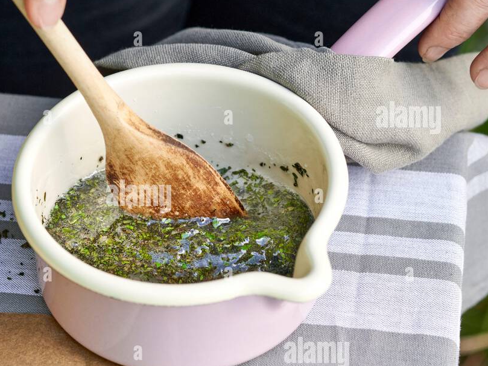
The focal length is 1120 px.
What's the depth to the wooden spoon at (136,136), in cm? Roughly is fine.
52 centimetres
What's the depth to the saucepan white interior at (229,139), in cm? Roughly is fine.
57 centimetres
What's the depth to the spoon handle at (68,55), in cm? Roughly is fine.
50 centimetres
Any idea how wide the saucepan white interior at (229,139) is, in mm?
160 millimetres
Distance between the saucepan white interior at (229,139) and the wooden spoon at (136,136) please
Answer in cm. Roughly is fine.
7 centimetres
